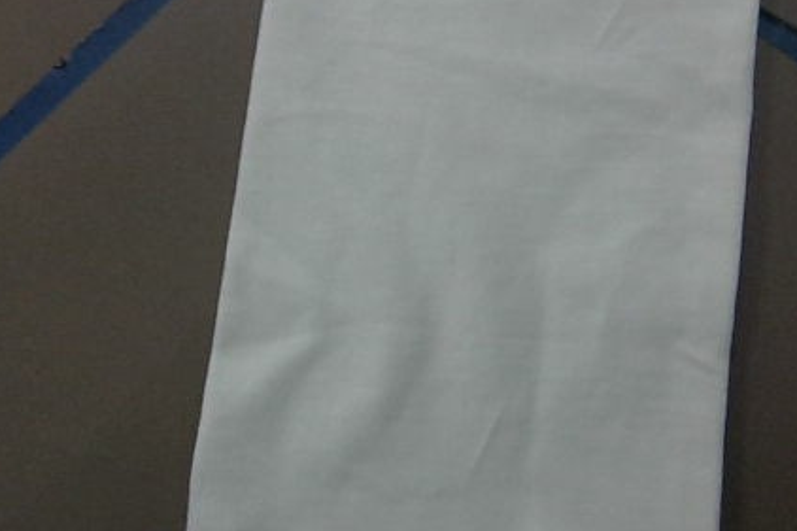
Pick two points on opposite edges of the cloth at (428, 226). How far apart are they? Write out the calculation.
Real size ≈ 12.1 cm
Edge pixels: (235, 211), (738, 251)
Size in pixels = √((738 − 235)² + (251 − 211)²) = 505 px
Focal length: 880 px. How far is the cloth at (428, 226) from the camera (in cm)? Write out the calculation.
Depth = focal length × real size / size in pixels = 880 × 12.1 / 505 = 21.1 cm
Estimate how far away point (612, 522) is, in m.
0.194
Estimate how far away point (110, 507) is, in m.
0.208
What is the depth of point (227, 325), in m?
0.214
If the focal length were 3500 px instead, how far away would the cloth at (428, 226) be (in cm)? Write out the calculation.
Depth = focal length × real size / size in pixels = 3500 × 12.1 / 505 = 83.9 cm
